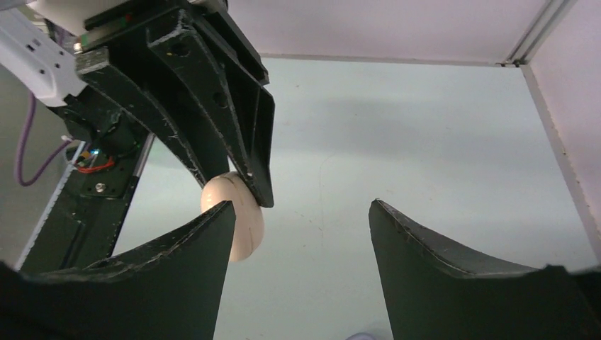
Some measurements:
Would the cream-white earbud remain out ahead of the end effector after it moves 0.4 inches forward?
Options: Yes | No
Yes
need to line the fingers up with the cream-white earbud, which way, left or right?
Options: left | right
left
